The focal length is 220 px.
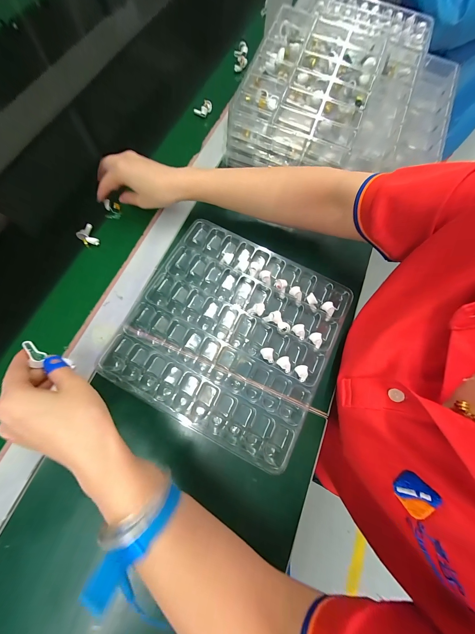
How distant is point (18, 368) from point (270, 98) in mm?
469

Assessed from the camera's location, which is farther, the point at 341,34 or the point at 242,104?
the point at 341,34

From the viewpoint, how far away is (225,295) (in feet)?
1.033

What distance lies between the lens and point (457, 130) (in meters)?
0.689

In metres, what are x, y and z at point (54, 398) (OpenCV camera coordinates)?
(-0.150, 0.065, 0.173)

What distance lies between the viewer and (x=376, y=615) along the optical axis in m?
0.146

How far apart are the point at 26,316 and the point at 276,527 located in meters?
0.551

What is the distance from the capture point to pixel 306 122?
0.324 meters

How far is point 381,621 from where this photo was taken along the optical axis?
5.64 inches

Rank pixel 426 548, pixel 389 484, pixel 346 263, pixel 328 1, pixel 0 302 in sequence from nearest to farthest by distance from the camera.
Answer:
pixel 426 548, pixel 389 484, pixel 346 263, pixel 0 302, pixel 328 1

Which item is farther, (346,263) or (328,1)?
(328,1)

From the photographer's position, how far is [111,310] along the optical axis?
0.304 meters

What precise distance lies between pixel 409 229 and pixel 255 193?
0.182m

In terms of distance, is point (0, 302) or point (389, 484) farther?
point (0, 302)

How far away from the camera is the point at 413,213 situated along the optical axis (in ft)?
0.728

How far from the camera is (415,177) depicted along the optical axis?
0.701 ft

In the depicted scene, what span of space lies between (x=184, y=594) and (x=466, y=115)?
117.8cm

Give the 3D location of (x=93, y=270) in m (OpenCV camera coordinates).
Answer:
(-0.307, -0.100, 0.454)

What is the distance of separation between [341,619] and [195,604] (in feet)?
0.329

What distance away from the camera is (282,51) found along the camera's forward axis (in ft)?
1.091

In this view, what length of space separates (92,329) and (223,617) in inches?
12.08

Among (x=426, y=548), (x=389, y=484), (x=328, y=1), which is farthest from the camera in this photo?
(x=328, y=1)

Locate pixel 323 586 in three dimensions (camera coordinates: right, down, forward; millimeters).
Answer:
(182, 575, 476)
